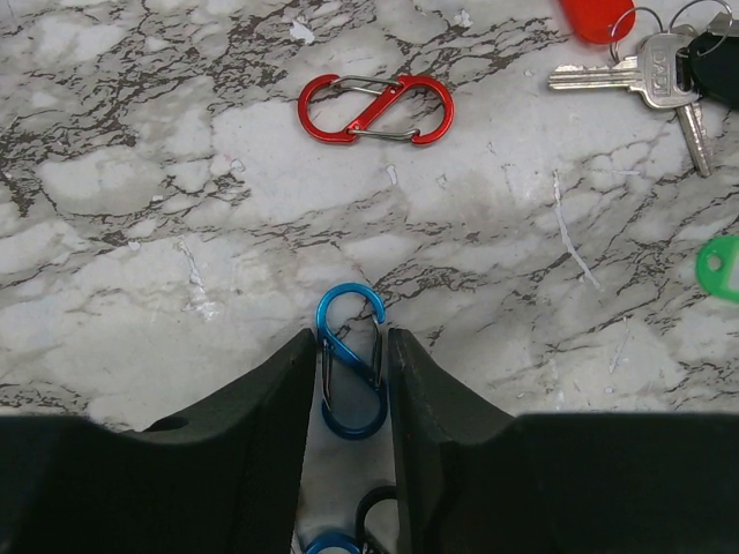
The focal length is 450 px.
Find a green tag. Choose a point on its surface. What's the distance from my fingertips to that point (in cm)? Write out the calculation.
Where the fingertips would meet: at (351, 339), depth ≈ 14.9 cm
Green tag: at (717, 264), depth ≈ 15.7 cm
Forward = object depth - fingertip depth = 15.7 - 14.9 = 0.8 cm
Right of the fingertips ≈ 12.8 cm
Down from the fingertips ≈ -2.5 cm
Total distance = sqrt(forward^2 + right^2 + down^2) = sqrt(0.8^2 + 12.8^2 + (-2.5)^2) = 13.1 cm
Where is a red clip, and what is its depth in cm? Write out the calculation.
Position in the image: (404, 83)
Edges: (298, 108), (453, 110)
Size in pixels = sqrt((453 - 298)^2 + (110 - 108)^2) = 155 px
Actual size ≈ 5.1 cm
Distance from the camera = focal length * actual size / size in pixels = 450 * 5.1 / 155 = 14.8 cm
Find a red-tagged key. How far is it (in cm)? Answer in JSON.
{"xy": [594, 17], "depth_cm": 15.1}
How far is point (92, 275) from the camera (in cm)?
15.0
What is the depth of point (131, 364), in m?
0.150
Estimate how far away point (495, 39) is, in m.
0.155
